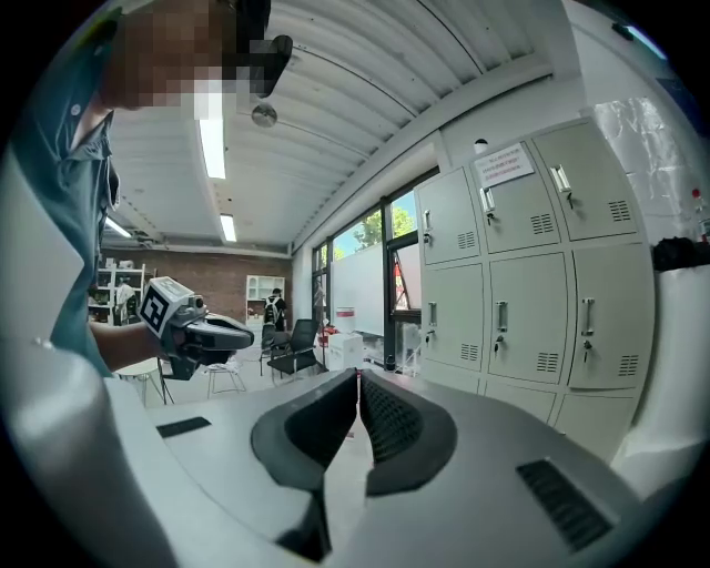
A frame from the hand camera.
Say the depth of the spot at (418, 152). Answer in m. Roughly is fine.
About 1.33m.

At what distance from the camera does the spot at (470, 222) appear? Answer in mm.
About 602mm.

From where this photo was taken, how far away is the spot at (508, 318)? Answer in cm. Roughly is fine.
About 47cm.

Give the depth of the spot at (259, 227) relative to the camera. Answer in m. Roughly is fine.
About 3.56m.

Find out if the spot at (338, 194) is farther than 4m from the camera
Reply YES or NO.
NO.

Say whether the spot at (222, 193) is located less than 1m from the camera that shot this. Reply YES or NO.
NO.

